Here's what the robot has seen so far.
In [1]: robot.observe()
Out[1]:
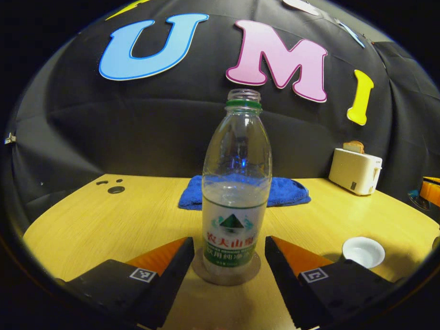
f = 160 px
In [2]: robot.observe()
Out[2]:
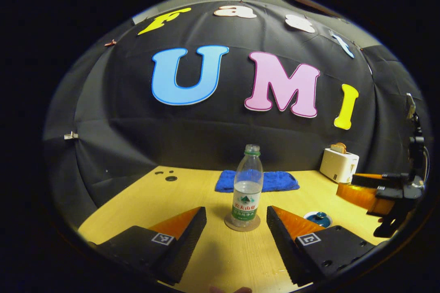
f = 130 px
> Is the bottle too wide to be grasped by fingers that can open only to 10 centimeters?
No.
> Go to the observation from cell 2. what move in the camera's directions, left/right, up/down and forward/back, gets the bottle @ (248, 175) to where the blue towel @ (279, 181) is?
15.8 centimeters right / 9.8 centimeters down / 27.1 centimeters forward.
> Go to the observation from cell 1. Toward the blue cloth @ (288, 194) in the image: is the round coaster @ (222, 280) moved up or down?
Up.
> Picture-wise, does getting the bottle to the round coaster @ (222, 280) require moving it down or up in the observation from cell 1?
Down.
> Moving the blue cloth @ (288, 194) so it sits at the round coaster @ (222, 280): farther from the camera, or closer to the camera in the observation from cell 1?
Closer.
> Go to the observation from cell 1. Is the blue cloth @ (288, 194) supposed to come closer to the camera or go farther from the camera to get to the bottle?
Closer.
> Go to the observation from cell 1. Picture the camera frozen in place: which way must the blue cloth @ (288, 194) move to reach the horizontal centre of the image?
Left.
